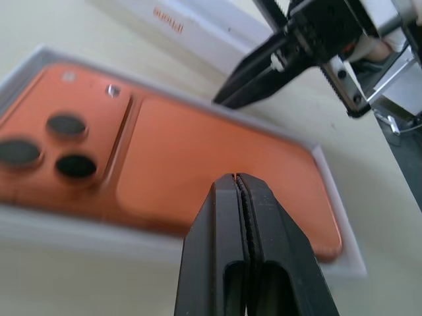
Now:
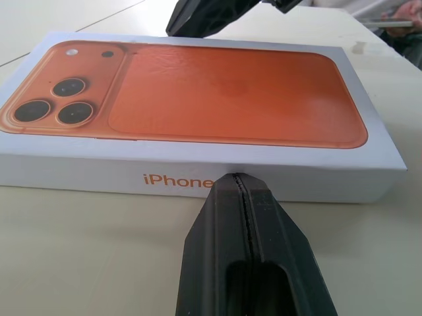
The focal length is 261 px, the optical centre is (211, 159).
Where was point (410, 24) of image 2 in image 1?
[370, 53]
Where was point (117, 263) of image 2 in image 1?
[119, 254]
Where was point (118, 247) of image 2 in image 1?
[121, 238]
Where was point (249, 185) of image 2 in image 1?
on the gripper
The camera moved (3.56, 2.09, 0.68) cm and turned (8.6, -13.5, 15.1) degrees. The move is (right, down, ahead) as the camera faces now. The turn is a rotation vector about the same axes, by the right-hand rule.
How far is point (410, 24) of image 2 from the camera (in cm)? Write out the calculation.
Match in image 1: (370, 53)
Lens distortion: small
Corrected for the turn = (370, 53) rotated by (-8.6, 13.5, -15.1) degrees = (420, 32)
Parallax in x = 420 − 410 = 10 px
Pixels from centre = 420 − 211 = 209 px
Depth = (focal length × move right − pixels from centre × move ahead) ÷ parallax = (261 × 3.56 − 209 × 0.68) ÷ 10 = (929.16 − 142.12) ÷ 10 = 787.04 ÷ 10 = 78.7 cm
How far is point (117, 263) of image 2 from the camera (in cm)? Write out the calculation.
Match in image 1: (119, 254)
Lens distortion: small
Corrected for the turn = (119, 254) rotated by (-8.6, 13.5, -15.1) degrees = (213, 310)
Parallax in x = 213 − 117 = 96 px
Pixels from centre = 213 − 211 = 2 px
Depth = (focal length × move right − pixels from centre × move ahead) ÷ parallax = (261 × 3.56 − 2 × 0.68) ÷ 96 = (929.16 − 1.36) ÷ 96 = 927.8 ÷ 96 = 9.7 cm
